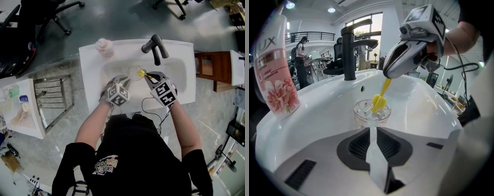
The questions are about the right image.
How far away does the brush located at <379, 101> sit from the point where this was shot in mm? -> 151
What distance separates pixel <381, 53> from the camera in mm? -> 2873
Depth to pixel <379, 74>, please. (in mm) -> 322
what is distance of pixel <325, 72> to the camera
(in mm) -> 748
whats closer to the camera pixel <387, 101> or pixel <332, 96> -> pixel <332, 96>
Estimate how far from the lens pixel <383, 52> is. (in mm) -> 2790
the depth at pixel <384, 147> in mm? -> 76
